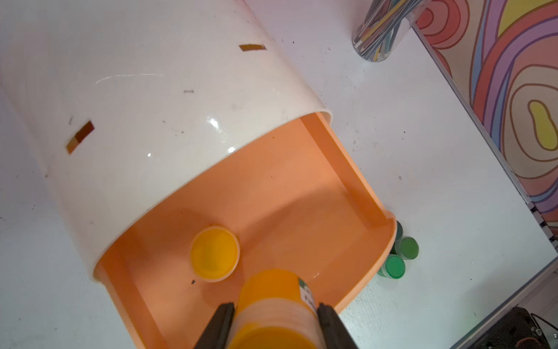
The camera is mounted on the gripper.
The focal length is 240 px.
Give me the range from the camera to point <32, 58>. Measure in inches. 5.5 in
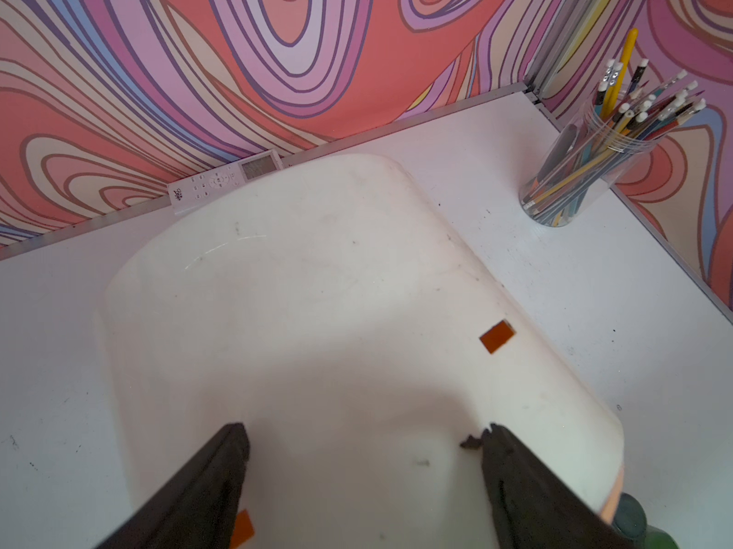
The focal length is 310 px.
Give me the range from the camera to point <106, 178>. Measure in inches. 15.1 in
